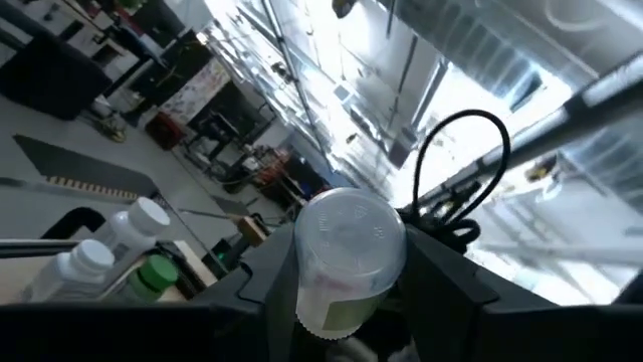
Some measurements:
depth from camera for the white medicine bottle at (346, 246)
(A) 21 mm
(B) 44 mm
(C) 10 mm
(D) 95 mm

(D) 95 mm

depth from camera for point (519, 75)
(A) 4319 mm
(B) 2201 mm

(B) 2201 mm

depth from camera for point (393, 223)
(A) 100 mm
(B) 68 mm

(A) 100 mm

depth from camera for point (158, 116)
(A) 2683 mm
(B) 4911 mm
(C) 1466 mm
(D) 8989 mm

(B) 4911 mm

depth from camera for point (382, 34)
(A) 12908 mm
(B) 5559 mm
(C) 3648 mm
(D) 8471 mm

(C) 3648 mm

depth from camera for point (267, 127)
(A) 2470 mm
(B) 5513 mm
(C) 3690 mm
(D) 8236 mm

(B) 5513 mm

